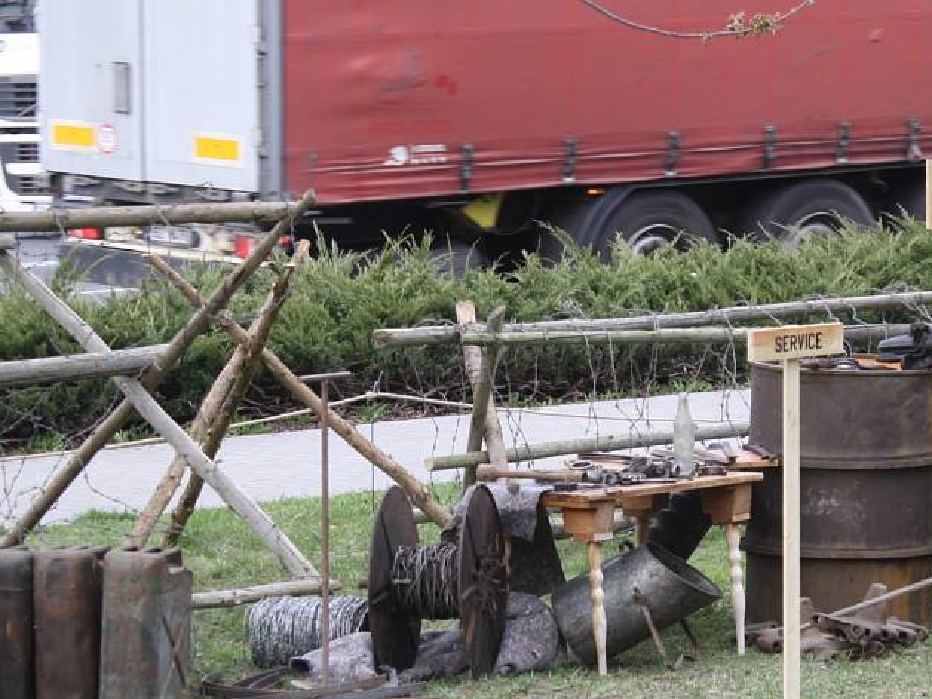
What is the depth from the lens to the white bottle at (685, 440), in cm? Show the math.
Edges: (684, 393), (684, 477)
True size across the line of sight ≈ 31.5 cm
Apparent size = 477 - 393 = 84 px
Focal length ≈ 3950 px
Depth = focal length × true size / apparent size = 3950 × 31.5 / 84 = 1481.2 cm
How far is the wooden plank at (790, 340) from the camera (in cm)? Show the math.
Edges: (746, 348), (844, 338)
True size across the line of sight ≈ 31.7 cm
Apparent size = √((844 - 746)² + (348 - 338)²) = 99 px
Depth = focal length × true size / apparent size = 3950 × 31.7 / 99 = 1264.8 cm
